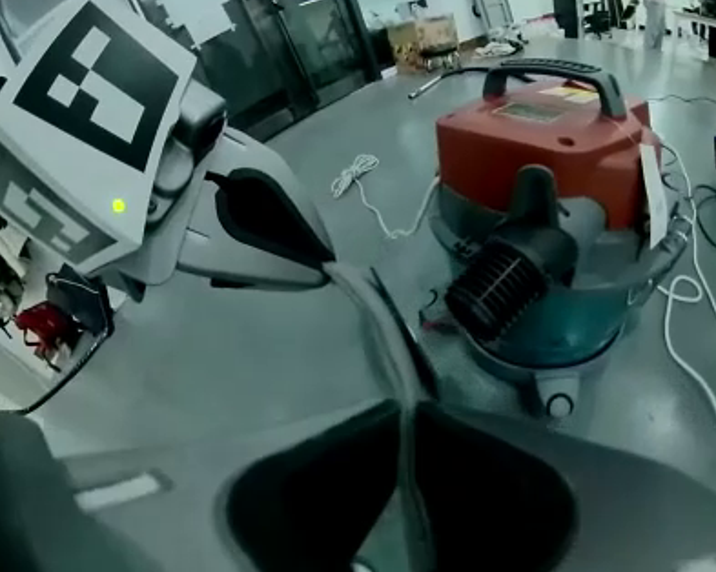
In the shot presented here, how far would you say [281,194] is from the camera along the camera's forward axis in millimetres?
172

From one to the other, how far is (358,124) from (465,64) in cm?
128.3

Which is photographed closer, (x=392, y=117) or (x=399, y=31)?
(x=392, y=117)

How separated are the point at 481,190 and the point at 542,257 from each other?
84 mm

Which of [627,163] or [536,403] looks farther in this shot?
[536,403]

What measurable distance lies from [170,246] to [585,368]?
48.6 cm

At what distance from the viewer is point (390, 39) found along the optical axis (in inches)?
82.34

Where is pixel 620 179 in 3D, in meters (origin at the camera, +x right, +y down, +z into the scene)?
(0.187, -0.077, 0.135)

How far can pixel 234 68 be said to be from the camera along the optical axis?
176.2cm

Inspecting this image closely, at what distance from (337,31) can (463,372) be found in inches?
112.18

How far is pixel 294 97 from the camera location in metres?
2.118

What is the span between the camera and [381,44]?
217.7cm

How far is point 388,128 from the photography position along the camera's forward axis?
4.567 ft

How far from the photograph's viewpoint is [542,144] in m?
0.145

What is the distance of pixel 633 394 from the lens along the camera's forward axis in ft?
1.049

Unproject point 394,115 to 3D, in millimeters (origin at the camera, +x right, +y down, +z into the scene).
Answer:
(194, -1049, 1510)

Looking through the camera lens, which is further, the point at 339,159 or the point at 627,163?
the point at 339,159
